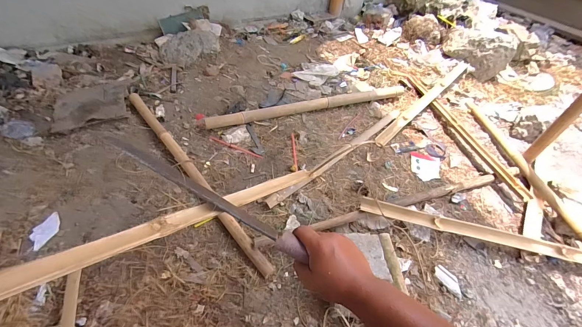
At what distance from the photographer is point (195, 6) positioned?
5.139ft

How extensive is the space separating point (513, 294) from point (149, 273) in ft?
3.261

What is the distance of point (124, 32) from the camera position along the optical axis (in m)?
1.513

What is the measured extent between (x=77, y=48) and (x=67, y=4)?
0.622ft

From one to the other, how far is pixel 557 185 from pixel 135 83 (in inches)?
68.00

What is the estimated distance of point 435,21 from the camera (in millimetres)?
1704

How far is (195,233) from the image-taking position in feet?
2.803

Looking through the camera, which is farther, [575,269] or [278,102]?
[278,102]

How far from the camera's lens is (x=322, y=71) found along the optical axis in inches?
57.87

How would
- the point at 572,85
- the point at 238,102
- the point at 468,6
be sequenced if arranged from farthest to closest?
1. the point at 468,6
2. the point at 572,85
3. the point at 238,102

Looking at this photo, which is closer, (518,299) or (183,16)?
(518,299)

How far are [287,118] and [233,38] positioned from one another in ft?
2.346

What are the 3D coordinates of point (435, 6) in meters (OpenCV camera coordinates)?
(0.860, -0.935, 1.716)

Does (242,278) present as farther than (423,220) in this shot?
No

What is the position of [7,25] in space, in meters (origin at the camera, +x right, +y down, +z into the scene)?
(-1.257, -0.612, 1.277)

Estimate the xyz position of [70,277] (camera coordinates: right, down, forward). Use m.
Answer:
(-0.536, 0.276, 0.699)

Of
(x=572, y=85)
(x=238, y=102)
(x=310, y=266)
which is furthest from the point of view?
(x=572, y=85)

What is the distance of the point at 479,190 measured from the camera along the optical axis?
3.434 feet

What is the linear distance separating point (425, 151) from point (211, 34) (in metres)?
1.173

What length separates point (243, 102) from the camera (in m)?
1.241

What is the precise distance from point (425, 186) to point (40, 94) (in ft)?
5.169

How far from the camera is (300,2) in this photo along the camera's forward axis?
1.802m

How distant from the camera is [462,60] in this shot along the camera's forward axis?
1.573 m
